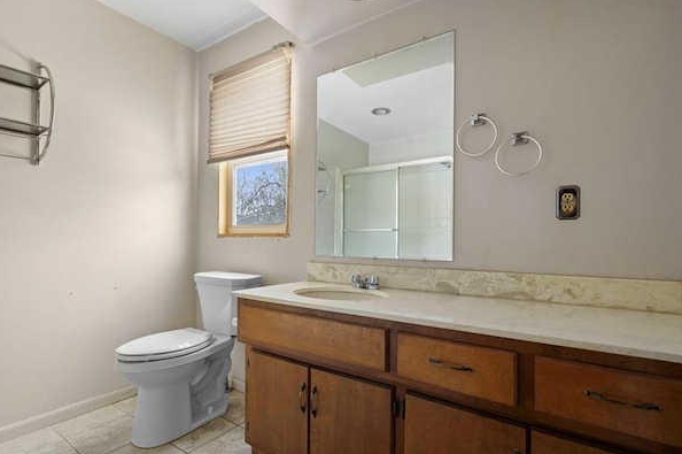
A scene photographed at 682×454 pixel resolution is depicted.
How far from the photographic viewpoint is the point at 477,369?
0.99 meters

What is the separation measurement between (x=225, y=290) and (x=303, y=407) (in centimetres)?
99

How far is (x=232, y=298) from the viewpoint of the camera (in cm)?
207

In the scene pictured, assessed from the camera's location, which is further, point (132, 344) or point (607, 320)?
point (132, 344)

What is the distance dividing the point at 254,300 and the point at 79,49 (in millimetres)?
1921

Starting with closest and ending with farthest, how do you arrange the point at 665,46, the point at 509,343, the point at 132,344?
the point at 509,343
the point at 665,46
the point at 132,344

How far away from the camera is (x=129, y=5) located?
214 cm

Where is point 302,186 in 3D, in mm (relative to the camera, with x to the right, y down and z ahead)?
(-238, -248, 2078)

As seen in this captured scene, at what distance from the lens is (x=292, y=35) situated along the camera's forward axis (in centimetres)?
216

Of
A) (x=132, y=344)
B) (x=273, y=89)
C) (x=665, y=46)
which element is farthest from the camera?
(x=273, y=89)

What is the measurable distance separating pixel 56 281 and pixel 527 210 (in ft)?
8.23

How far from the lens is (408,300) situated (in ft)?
4.57

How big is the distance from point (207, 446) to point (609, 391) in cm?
176

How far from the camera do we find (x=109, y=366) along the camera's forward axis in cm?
216

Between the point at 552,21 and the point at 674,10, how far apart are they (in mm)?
365

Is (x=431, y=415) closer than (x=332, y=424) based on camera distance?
Yes

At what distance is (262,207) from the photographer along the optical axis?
237cm

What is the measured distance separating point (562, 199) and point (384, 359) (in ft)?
3.05

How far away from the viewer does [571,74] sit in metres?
1.34

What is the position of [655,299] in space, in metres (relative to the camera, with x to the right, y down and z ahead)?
(1.08, 0.25, 1.19)

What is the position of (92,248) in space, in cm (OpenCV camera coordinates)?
(-155, 14, 208)

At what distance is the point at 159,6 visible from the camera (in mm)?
2152
